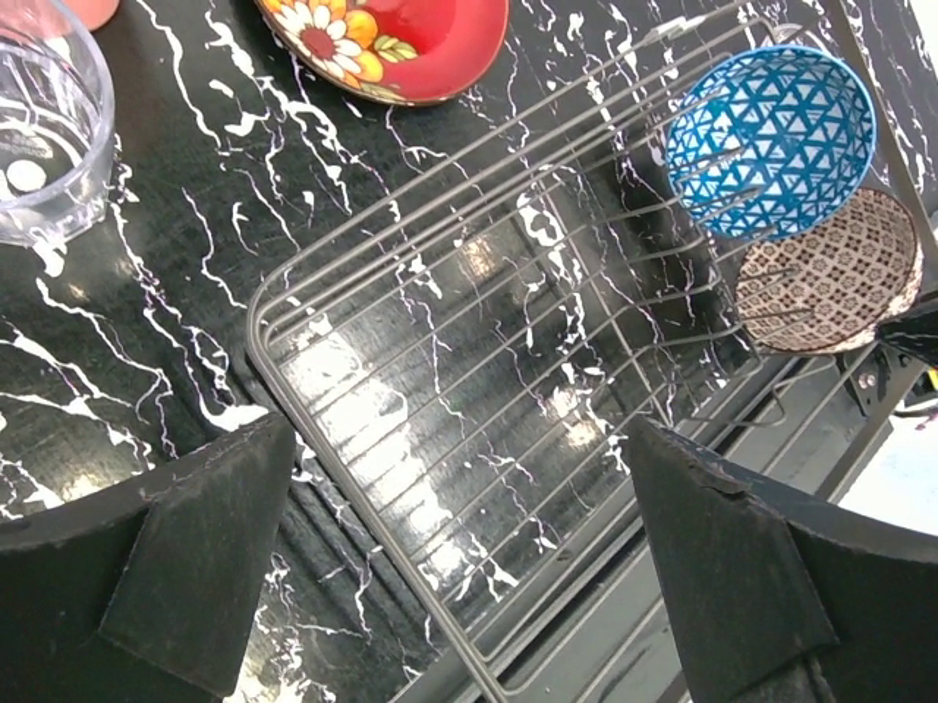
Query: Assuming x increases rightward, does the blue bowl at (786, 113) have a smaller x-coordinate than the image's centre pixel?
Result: no
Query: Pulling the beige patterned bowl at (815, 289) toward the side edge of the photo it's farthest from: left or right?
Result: left
